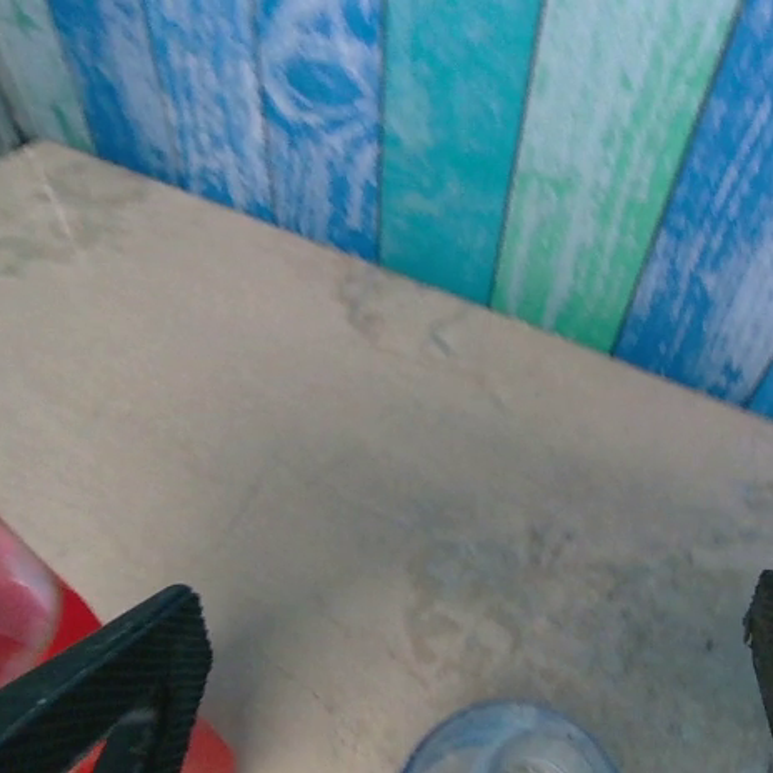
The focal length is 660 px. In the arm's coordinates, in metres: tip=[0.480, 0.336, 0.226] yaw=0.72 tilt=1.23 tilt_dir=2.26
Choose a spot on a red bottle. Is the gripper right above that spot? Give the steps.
Red bottle: pixel (5, 612)
Spot straight below the gripper: (449, 765)
Offset right in the image ≈ -0.089 m
Offset up in the image ≈ 0.012 m
Image right, in the arm's axes = (cos(yaw), sin(yaw)) = (cos(0.72), sin(0.72)) = (0.752, 0.659)
Image up, in the arm's axes = (-sin(yaw), cos(yaw)) = (-0.659, 0.752)
Move = offset right · image right + offset up · image up = -0.089 · (0.752, 0.659) + 0.012 · (-0.659, 0.752) = (-0.075, -0.050) m
Target = tip + move = (0.480, 0.336) + (-0.075, -0.050) = (0.405, 0.286) m
Length of the move = √((-0.075)² + (-0.050)²) = 0.090 m
Lined up (within 0.02 m)? 0.090 ≥ 0.02, so no
